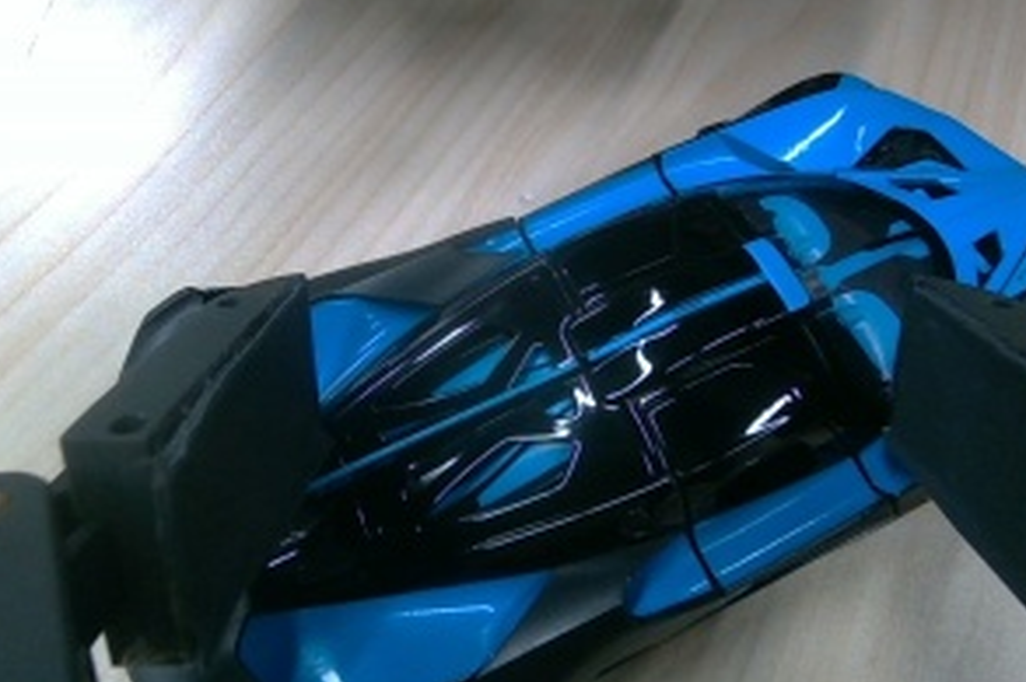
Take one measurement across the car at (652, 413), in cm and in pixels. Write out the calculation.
Actual span ≈ 6.3 cm
Edge pixels: (566, 200), (727, 599)
Span in pixels = sqrt((727 - 566)^2 + (599 - 200)^2) = 430 px
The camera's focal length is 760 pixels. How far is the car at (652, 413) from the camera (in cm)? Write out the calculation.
Depth = focal length * actual span / span in pixels = 760 * 6.3 / 430 = 11.1 cm
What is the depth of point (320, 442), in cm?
9.5
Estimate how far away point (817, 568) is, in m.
0.119
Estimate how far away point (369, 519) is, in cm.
9.7
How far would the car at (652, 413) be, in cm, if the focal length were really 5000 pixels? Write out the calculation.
Depth = focal length * actual span / span in pixels = 5000 * 6.3 / 430 = 73.3 cm
